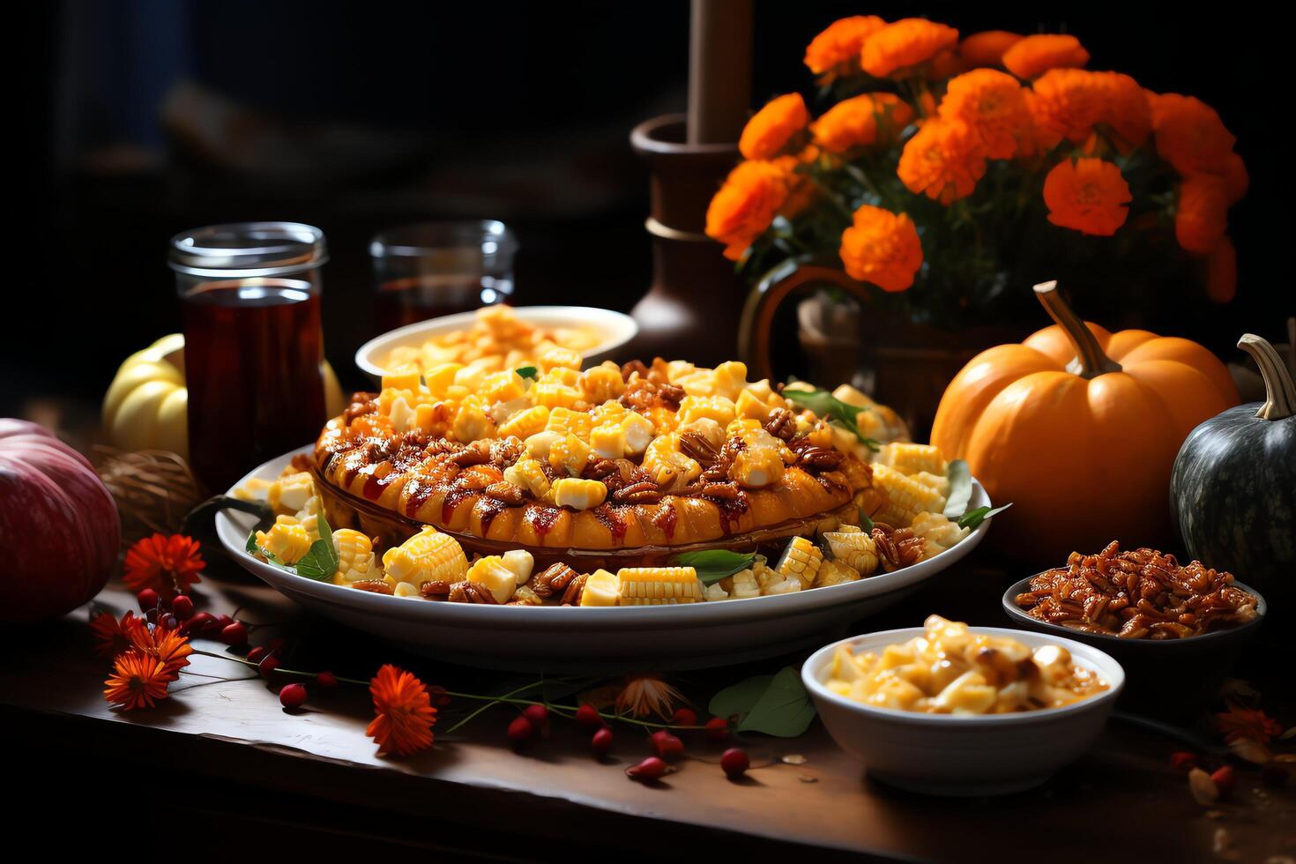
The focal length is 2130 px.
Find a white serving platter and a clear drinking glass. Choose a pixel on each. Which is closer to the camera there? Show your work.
White serving platter: pixel (595, 624), depth ≈ 94.0 cm
Clear drinking glass: pixel (250, 344), depth ≈ 118.9 cm
Depths: 94.0 < 118.9
Closer to the camera: white serving platter
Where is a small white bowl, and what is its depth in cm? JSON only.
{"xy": [962, 736], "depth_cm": 85.2}
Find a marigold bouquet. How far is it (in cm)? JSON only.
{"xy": [979, 167], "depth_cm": 114.6}
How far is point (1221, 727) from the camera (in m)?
0.929
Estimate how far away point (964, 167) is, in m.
1.145
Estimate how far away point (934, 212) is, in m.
1.209
